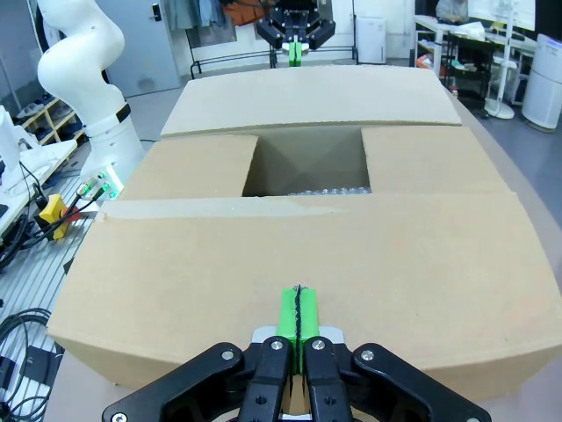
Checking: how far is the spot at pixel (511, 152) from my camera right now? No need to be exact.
76 in.
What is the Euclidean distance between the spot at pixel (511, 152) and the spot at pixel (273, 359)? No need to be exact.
102 in.
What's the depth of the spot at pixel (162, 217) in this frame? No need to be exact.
9 in.
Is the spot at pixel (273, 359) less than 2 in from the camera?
No.
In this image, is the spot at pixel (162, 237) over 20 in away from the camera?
No.
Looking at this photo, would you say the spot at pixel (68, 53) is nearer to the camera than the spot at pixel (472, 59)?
Yes.
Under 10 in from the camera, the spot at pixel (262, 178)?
No.
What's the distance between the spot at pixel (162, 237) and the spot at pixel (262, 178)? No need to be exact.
7 in.
